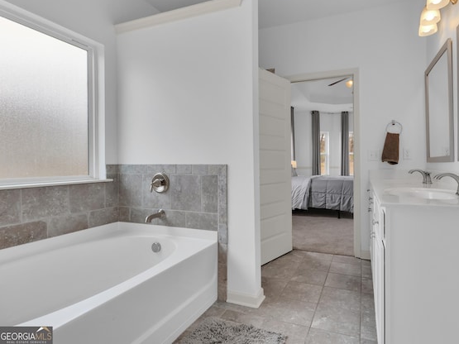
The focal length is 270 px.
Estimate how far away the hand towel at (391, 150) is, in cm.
277.7
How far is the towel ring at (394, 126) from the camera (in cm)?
283.2
